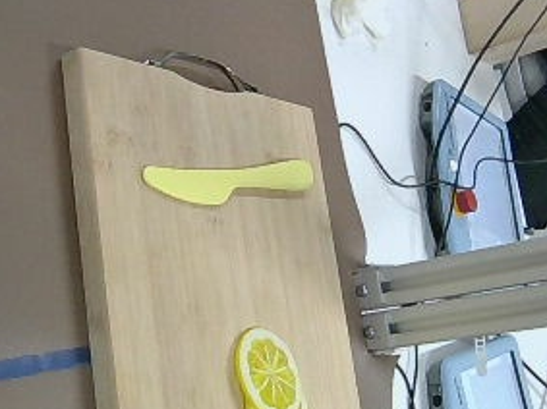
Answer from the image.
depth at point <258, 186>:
60.1 cm
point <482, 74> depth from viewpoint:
135.0 cm
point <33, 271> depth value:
45.9 cm
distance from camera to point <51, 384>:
45.2 cm
